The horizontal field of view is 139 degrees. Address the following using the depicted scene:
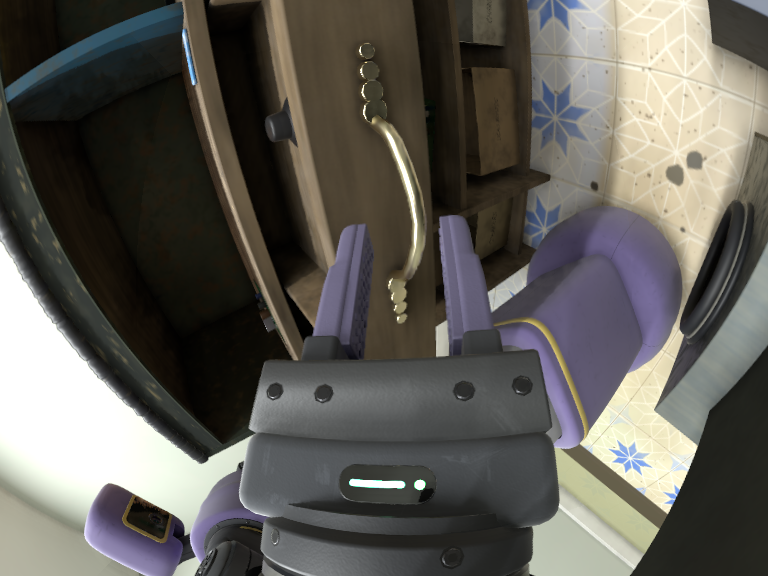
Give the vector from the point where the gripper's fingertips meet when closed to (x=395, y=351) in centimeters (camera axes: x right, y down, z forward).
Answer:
(0.1, 7.4, 12.8)

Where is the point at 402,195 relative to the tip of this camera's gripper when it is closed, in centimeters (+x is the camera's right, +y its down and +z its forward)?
(0.3, -3.5, 5.8)

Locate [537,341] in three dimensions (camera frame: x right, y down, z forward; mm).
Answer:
(225, 78, 421)

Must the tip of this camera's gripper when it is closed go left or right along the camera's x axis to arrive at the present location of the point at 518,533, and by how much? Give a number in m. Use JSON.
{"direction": "right", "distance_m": 0.016}

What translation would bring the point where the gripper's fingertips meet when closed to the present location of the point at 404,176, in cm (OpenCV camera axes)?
(0.1, -3.2, 1.9)

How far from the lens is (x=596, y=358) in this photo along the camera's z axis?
0.451m

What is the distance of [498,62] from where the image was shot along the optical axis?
63.6cm

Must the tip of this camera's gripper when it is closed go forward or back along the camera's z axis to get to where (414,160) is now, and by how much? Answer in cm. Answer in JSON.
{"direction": "forward", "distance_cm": 5.1}

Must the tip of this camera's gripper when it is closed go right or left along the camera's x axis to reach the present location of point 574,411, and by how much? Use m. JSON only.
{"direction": "right", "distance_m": 0.292}

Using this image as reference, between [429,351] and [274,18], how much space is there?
0.278 metres

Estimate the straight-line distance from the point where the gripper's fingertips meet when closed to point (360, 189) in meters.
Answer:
0.056

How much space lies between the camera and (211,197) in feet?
2.267

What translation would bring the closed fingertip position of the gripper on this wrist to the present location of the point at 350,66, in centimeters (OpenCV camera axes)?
(-2.5, -8.8, 0.1)

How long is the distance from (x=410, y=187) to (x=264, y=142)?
1.355 ft

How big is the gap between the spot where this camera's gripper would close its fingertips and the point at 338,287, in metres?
0.041

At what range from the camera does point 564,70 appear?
56.5 cm

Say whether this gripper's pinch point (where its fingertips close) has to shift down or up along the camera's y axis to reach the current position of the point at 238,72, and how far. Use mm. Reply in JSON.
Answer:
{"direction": "up", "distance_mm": 308}

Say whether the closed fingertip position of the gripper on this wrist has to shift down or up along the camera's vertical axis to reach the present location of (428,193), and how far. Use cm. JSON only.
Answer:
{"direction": "up", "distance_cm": 4.0}

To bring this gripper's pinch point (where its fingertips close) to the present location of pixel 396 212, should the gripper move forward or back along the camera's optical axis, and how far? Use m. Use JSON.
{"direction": "forward", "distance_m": 0.062}

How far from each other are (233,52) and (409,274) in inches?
17.84
